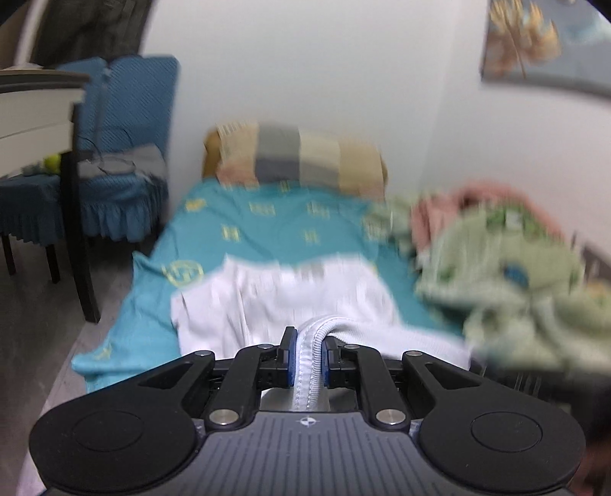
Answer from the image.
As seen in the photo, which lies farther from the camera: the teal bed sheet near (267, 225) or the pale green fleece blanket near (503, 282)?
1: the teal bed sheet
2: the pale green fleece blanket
1

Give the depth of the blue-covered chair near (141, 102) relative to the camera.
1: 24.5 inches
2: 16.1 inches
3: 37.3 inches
3

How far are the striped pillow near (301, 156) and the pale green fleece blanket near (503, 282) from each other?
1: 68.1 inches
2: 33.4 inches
2

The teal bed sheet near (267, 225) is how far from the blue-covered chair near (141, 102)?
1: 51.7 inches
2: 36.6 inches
2

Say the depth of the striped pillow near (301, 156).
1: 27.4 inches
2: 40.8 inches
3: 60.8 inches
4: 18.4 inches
2

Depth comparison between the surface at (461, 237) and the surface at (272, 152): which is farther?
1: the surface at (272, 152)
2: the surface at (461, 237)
1

